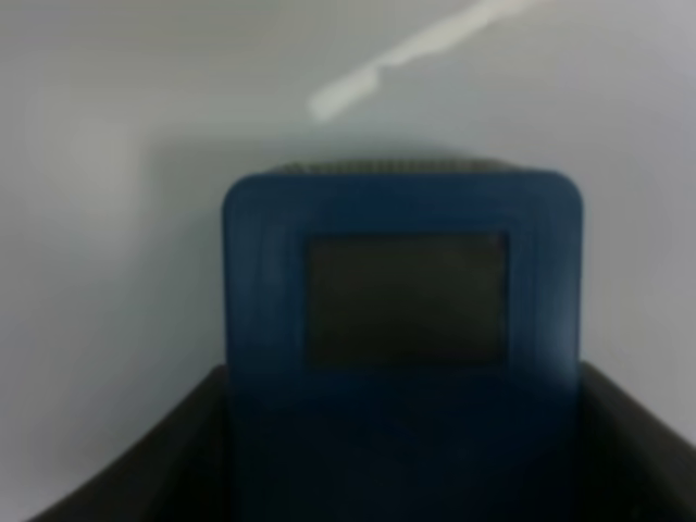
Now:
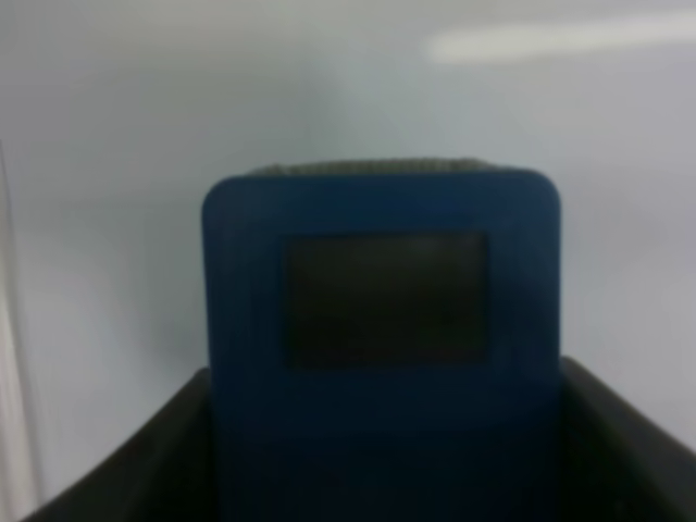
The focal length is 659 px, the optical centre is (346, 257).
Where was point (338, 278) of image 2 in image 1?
moved
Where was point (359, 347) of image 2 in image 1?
moved
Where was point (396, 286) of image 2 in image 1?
moved
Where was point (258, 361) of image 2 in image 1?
moved
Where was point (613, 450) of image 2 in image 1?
on the gripper
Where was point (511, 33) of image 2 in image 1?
out of view
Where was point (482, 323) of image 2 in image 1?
moved
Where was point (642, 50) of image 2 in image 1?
out of view
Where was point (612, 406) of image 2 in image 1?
on the gripper
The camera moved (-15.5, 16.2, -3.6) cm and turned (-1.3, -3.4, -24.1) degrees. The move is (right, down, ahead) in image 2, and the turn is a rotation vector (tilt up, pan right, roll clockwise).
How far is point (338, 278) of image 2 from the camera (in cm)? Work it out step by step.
In image 1: it moved, so can't triangulate
Depth: about 9.6 cm
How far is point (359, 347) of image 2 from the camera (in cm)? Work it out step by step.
In image 1: it moved, so can't triangulate
Depth: about 9.7 cm
